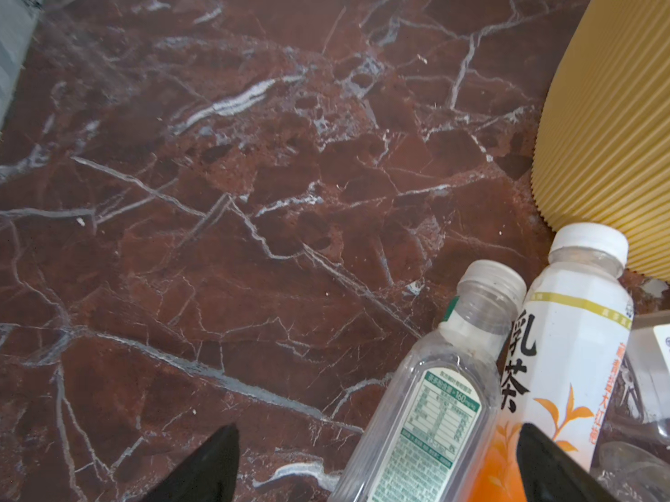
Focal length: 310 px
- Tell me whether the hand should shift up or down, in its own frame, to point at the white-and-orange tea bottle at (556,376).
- Move the gripper down.
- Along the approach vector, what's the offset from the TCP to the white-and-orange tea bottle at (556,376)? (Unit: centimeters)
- 5.4 cm.
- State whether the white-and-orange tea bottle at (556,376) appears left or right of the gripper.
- The white-and-orange tea bottle at (556,376)? right.
